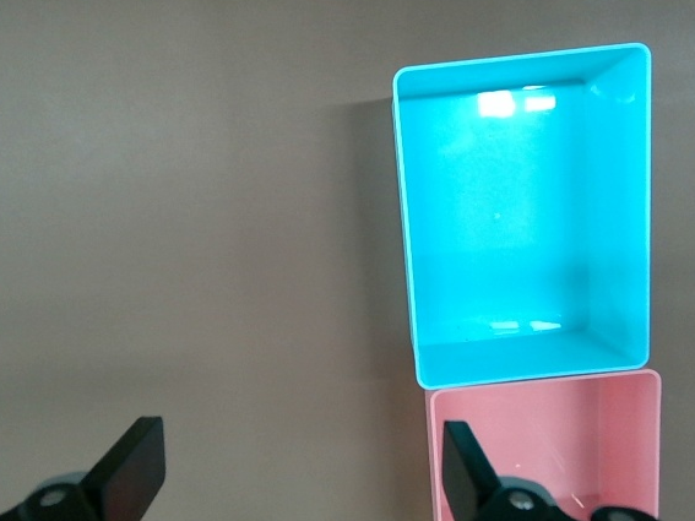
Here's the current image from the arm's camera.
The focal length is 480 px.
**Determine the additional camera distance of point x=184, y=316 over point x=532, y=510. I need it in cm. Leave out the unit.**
47.5

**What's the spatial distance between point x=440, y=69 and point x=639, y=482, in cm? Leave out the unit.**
50.9

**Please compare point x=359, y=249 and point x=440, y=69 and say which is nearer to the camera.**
point x=440, y=69

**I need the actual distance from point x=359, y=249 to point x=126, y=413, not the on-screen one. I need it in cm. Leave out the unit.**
36.2

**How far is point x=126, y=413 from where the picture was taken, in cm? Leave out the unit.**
59.5

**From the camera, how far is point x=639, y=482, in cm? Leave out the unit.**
54.6

